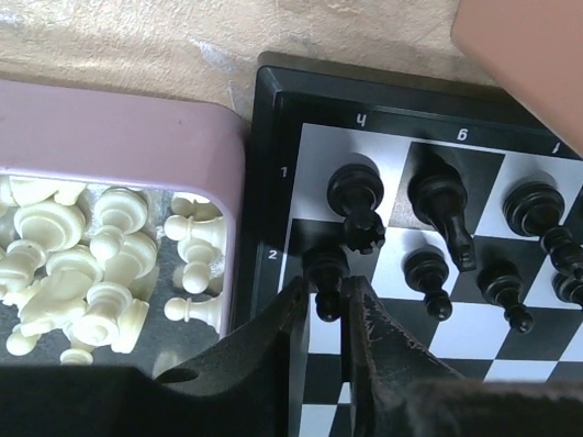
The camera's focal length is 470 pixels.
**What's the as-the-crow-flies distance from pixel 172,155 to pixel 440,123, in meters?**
0.07 meters

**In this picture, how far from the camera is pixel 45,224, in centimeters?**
16 centimeters

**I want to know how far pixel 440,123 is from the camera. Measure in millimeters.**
134 millimeters

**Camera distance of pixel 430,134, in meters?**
0.14 meters

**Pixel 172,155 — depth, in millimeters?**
116 millimeters

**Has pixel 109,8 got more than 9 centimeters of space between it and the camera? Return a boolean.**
True

